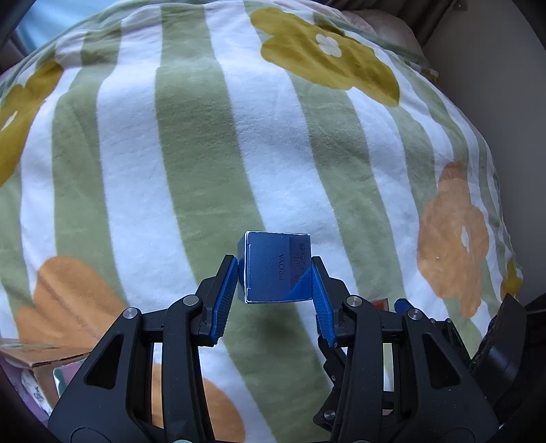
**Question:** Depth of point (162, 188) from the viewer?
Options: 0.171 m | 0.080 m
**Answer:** 0.171 m

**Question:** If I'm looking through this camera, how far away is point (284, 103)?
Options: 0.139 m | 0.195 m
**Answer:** 0.195 m

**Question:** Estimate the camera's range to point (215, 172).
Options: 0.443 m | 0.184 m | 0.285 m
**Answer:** 0.184 m

